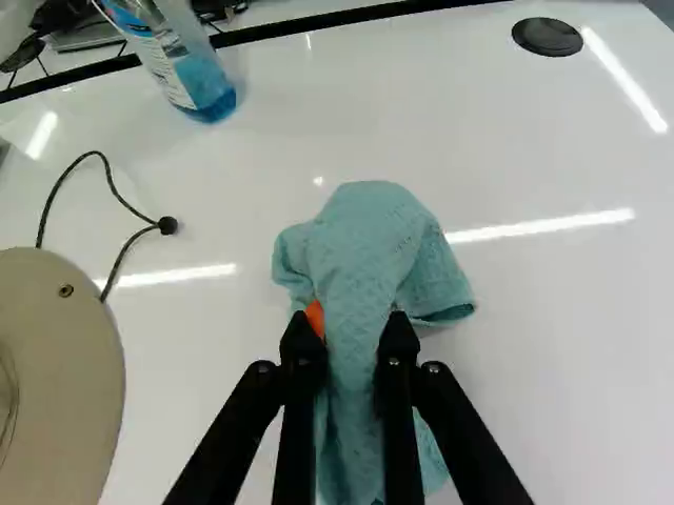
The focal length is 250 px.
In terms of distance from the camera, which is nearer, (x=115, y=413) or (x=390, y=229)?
(x=390, y=229)

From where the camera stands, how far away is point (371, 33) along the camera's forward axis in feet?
1.136

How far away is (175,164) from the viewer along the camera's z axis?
0.282m

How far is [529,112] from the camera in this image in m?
0.273

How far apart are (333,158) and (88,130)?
33.0 cm

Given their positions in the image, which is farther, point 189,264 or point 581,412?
point 189,264

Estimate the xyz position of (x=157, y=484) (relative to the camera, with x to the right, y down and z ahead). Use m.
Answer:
(-0.128, 0.152, 0.165)

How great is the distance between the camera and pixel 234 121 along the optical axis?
0.989 feet

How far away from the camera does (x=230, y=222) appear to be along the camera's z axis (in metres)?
0.248

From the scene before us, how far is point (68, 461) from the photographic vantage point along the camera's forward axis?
164 mm

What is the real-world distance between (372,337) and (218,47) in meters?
0.478

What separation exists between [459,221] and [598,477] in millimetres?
199

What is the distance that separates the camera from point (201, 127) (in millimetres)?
302

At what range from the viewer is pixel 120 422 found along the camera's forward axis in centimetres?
18.1

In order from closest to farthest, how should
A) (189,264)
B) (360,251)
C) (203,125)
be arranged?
(360,251) → (189,264) → (203,125)

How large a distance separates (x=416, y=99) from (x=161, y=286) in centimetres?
33.4

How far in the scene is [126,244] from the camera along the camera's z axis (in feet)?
0.799

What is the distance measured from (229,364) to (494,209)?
0.264 metres

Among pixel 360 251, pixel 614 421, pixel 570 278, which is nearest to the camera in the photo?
pixel 360 251

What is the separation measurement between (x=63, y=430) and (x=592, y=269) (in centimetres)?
42.6

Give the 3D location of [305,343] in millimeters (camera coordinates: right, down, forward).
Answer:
(-17, 35, 109)

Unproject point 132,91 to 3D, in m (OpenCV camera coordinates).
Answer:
(-0.295, -0.237, 0.339)

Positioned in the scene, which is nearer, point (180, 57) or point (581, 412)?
point (581, 412)
